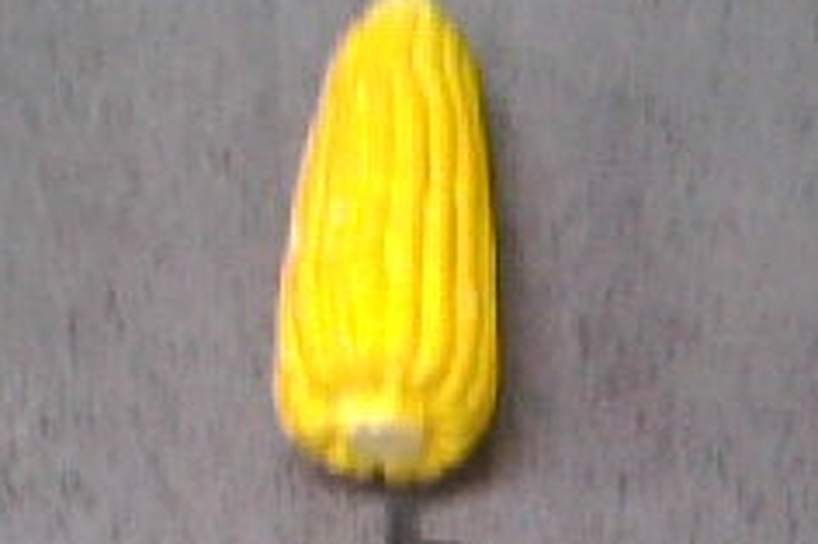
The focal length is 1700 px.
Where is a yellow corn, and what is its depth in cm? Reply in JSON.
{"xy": [383, 375], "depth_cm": 37.0}
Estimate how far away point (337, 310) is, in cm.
38.0
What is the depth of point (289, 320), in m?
0.390
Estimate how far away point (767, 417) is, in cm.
41.0
